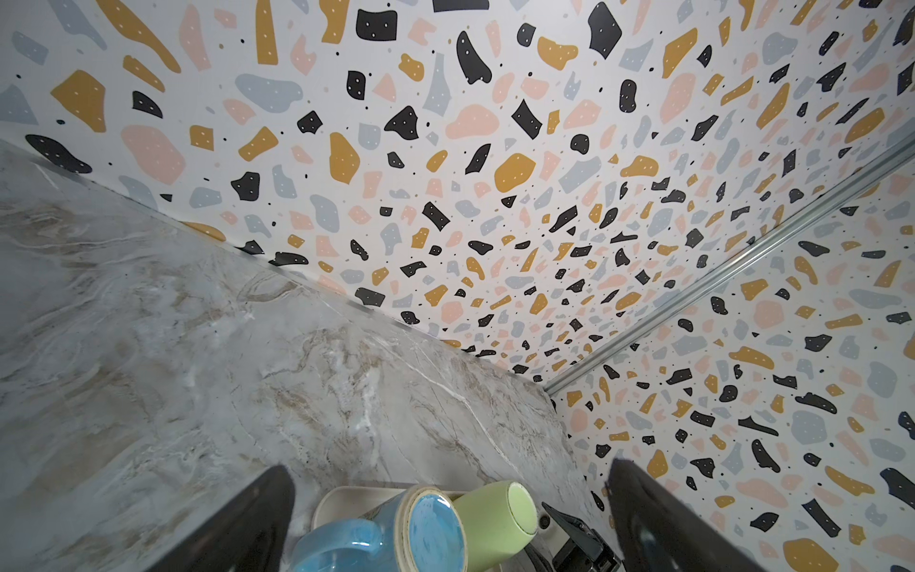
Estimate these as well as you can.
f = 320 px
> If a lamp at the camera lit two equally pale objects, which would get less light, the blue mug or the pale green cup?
the pale green cup
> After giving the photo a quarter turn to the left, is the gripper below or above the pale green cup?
below
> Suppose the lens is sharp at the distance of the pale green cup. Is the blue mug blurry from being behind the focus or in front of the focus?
in front of the focus
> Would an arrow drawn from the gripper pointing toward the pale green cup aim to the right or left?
right
